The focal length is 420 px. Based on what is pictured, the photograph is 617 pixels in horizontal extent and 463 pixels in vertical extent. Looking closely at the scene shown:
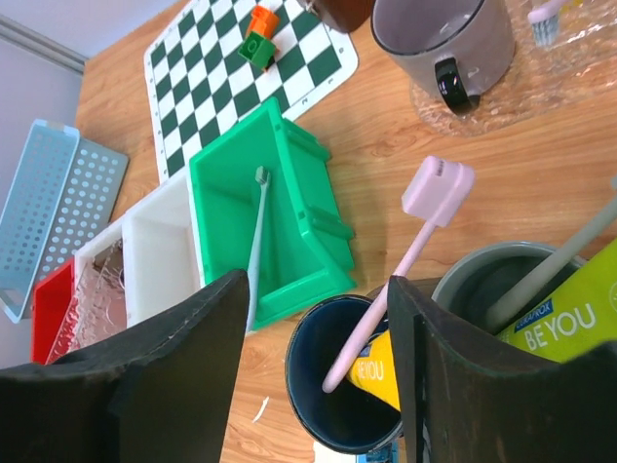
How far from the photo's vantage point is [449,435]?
0.227 feet

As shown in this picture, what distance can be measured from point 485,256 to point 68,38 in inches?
36.52

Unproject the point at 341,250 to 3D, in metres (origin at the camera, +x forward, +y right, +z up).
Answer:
(0.370, 0.030, -0.016)

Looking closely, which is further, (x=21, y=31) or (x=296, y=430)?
(x=21, y=31)

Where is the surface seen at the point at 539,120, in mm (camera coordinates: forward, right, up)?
(307, 177, 85)

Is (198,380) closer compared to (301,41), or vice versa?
(198,380)

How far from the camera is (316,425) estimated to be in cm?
25.0

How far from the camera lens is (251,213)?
46.2 cm

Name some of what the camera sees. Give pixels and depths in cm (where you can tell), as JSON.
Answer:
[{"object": "clear tray", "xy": [606, 57]}, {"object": "grey toothbrush", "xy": [610, 211], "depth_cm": 14.8}, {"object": "green tube", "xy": [606, 310], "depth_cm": 15.5}, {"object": "yellow tube", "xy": [377, 372], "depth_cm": 21.4}, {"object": "pink toothbrush", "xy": [437, 192], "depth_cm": 18.6}]

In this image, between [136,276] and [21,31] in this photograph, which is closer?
[136,276]

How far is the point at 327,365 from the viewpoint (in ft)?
0.932

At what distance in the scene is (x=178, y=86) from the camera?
2.078 feet

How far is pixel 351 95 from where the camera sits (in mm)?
427

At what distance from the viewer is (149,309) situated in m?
0.457

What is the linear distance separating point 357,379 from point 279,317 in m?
0.144

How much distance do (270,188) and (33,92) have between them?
0.664 meters

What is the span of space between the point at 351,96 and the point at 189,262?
0.924 feet

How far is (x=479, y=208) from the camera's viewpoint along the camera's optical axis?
1.061 feet
